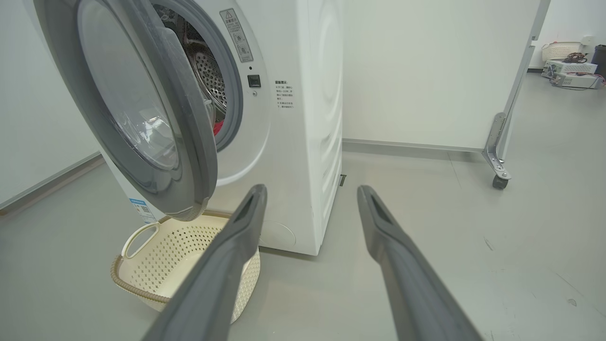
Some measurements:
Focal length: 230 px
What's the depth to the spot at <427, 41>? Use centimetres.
Looks like 76.1 centimetres.
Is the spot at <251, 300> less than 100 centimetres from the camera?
yes
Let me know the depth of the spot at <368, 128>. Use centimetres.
Approximately 95.4 centimetres.
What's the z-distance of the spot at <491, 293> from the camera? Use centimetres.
The camera is 47.6 centimetres from the spot at <491, 293>.
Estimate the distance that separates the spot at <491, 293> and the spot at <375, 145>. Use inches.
28.8 inches
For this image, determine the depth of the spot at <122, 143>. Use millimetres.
Looks like 519 millimetres.
